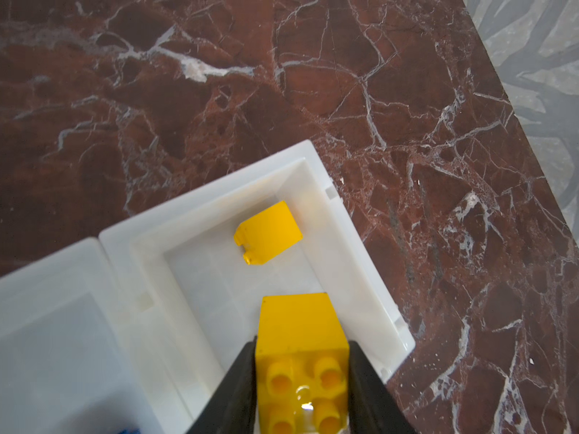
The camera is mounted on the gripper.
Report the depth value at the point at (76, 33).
7.8in from the camera.

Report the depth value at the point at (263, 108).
9.3in from the camera.

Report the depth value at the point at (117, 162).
7.5in from the camera.

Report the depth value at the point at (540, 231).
13.2in from the camera.

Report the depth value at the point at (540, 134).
15.9in from the camera.

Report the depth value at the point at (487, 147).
13.0in from the camera.

